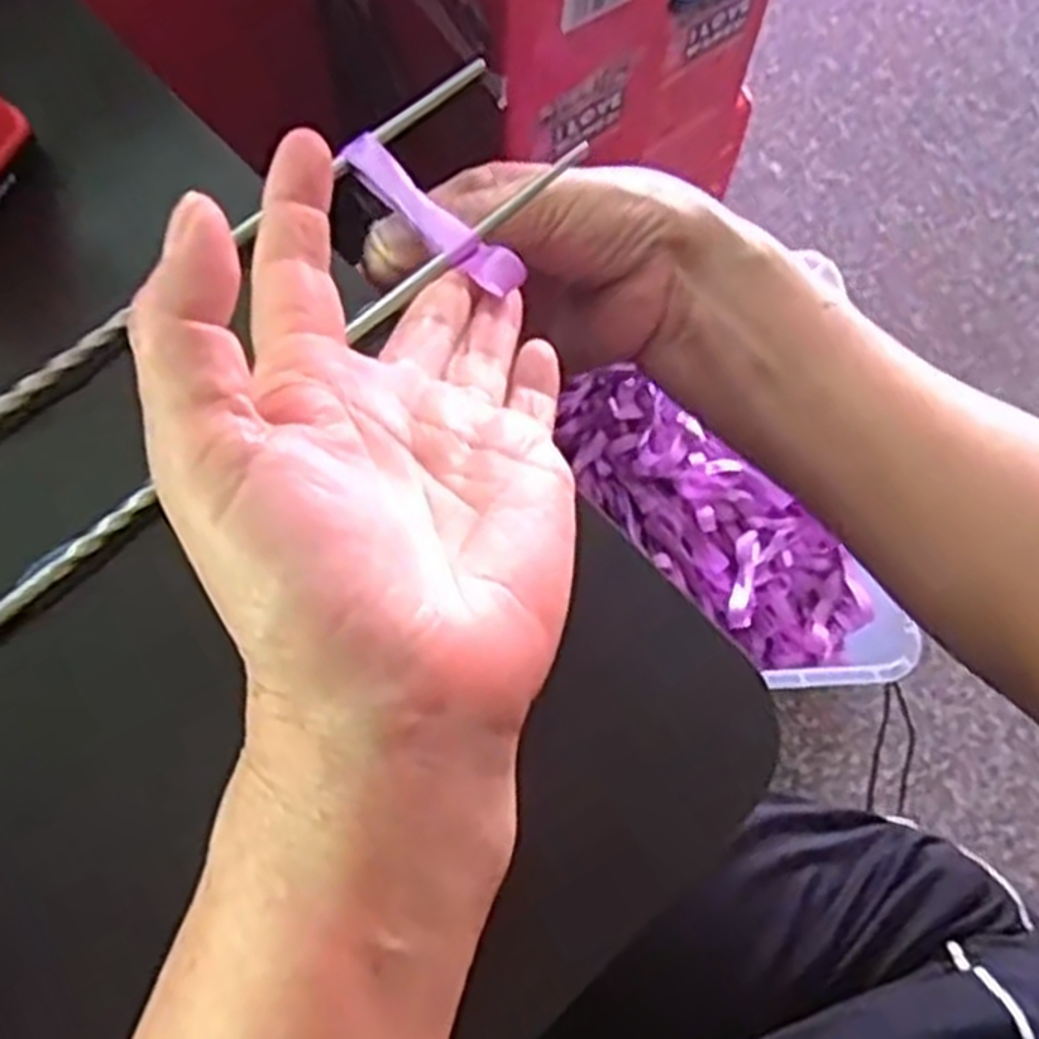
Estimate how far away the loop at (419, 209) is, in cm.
31.7
